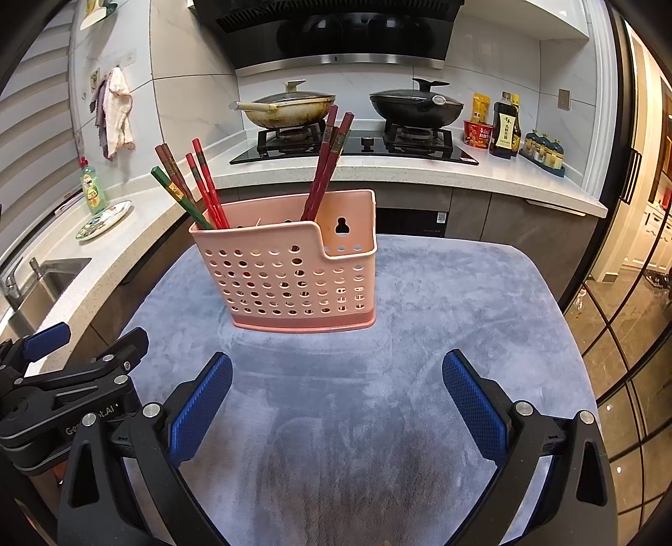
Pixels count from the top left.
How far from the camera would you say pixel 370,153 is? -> 66.0 cm.
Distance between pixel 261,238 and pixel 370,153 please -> 56.5 cm.
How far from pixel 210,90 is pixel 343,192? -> 93.5 cm.
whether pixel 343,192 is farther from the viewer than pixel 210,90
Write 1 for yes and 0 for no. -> 0
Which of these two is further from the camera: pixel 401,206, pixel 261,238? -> Pixel 401,206.
